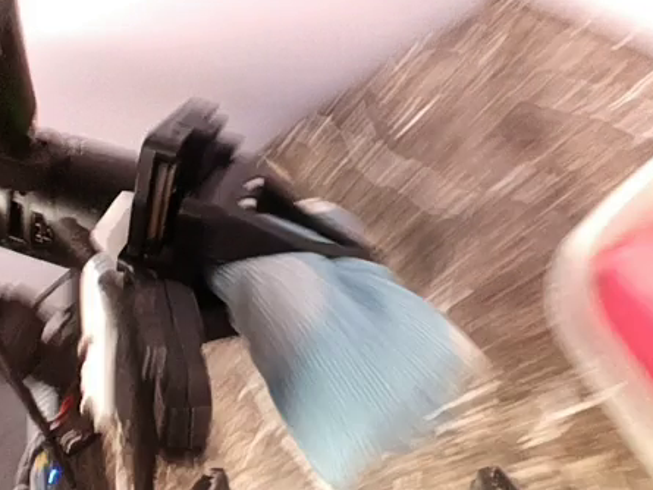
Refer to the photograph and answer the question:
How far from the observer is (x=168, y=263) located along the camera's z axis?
171 millimetres

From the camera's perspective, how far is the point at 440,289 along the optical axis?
381mm

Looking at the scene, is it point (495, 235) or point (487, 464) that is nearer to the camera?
point (487, 464)

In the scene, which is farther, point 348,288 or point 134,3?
point 134,3

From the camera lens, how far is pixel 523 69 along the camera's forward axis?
1.593 feet

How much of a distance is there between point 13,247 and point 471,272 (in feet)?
1.02

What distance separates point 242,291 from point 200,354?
0.04 meters

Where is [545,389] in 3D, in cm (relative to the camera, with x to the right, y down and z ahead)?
(14.1, 9.4, 29.5)

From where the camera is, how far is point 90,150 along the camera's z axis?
0.18 m

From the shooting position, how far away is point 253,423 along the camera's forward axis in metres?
0.39

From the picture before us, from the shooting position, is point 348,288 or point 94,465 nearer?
point 348,288

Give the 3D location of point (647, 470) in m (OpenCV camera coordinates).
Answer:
(0.186, 0.133, 0.232)

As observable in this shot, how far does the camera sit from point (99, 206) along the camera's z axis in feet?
0.57

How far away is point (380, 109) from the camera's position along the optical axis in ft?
1.83

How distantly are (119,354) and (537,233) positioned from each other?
332 mm

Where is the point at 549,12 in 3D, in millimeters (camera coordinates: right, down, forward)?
(269, -283, 525)

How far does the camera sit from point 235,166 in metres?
0.20

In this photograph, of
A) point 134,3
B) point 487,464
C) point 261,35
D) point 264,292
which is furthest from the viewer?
point 261,35

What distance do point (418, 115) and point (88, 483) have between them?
1.685 feet

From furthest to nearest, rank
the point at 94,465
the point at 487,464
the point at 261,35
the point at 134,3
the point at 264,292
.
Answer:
the point at 261,35, the point at 134,3, the point at 94,465, the point at 487,464, the point at 264,292

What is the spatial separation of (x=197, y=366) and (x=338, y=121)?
49.5 cm

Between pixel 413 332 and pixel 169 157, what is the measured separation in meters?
0.09

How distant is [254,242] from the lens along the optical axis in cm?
17.0
